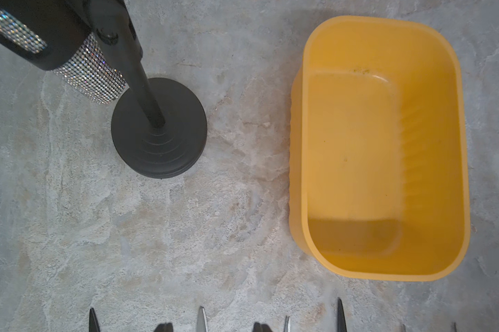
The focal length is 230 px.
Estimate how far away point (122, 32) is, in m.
0.124
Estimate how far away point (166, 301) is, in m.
0.254
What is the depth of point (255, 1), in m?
0.290
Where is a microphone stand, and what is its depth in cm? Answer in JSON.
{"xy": [158, 119], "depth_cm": 23.8}
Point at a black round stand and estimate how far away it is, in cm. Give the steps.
Position in the image: (162, 151)
Edges: (116, 150), (202, 107)
Apparent size = √((202 − 116)² + (150 − 107)²) = 96 px
Physical size ≈ 10.5 cm
Distance = focal length × physical size ÷ apparent size = 230 × 10.5 ÷ 96 = 25.2 cm
